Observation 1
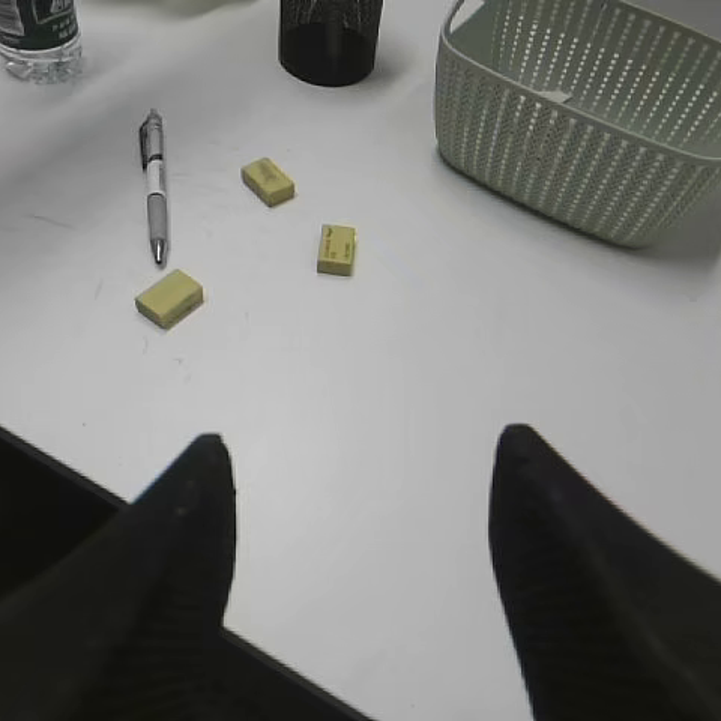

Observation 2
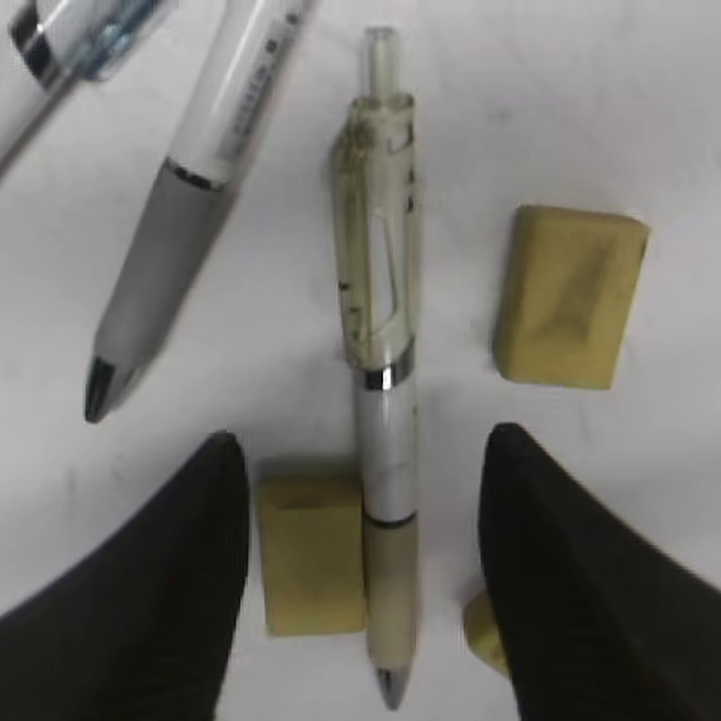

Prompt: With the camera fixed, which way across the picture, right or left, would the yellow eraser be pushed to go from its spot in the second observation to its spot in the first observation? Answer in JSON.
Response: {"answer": "left"}

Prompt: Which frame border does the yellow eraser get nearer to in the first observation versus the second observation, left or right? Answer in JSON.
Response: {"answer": "left"}

